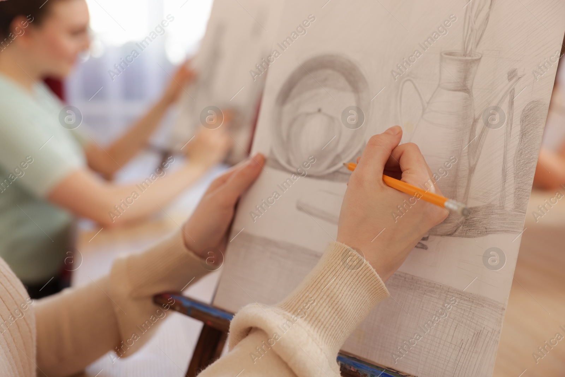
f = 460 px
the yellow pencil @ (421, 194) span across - 0.007 m.
